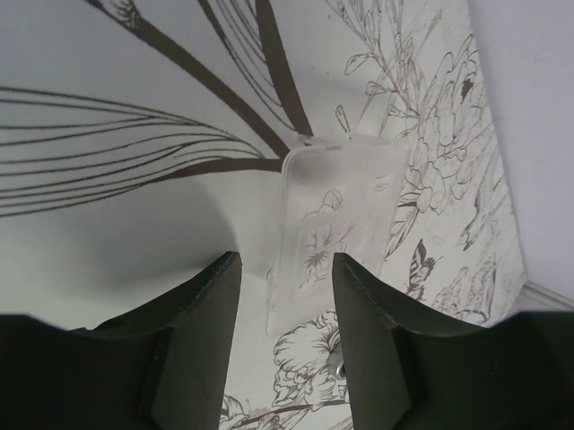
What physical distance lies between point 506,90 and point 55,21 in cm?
28.9

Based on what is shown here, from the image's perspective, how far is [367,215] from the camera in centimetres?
21.0

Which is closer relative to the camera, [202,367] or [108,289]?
[202,367]

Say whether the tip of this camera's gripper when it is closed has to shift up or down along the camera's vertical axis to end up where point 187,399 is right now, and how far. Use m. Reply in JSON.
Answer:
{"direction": "down", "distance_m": 0.024}

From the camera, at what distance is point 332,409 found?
0.953 ft

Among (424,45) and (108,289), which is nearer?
(108,289)

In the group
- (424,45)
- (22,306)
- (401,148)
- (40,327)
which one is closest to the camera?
(40,327)

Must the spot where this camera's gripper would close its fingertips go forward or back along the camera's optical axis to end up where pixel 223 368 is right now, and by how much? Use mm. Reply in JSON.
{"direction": "back", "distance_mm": 28}

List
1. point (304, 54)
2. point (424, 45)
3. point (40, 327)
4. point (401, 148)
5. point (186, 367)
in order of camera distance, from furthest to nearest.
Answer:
point (401, 148) > point (424, 45) > point (304, 54) > point (186, 367) > point (40, 327)

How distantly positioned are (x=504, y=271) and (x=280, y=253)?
0.522 meters

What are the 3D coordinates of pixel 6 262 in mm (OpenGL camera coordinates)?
(-76, -12, -94)

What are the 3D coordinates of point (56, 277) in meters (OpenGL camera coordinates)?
(-0.069, -0.018, -0.104)

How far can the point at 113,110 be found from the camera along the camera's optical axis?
98 millimetres

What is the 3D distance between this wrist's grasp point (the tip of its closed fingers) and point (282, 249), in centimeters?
2.0

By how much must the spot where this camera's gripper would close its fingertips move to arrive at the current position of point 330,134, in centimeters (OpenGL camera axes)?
(2.6, 5.6, -1.3)

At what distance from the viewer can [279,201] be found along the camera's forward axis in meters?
0.156

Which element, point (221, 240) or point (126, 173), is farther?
point (221, 240)

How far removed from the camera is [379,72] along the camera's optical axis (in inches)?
6.65

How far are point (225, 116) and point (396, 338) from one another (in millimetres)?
92

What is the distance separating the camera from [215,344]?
0.352ft

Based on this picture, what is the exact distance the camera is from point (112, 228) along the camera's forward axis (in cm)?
11.0

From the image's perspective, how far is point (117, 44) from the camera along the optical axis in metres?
0.092

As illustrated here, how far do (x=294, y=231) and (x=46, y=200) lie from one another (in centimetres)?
10.3

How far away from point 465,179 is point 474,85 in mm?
83

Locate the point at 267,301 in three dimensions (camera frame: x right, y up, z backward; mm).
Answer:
(-10, -43, -177)

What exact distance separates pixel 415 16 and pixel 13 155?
0.178 metres

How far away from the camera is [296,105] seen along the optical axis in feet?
0.466
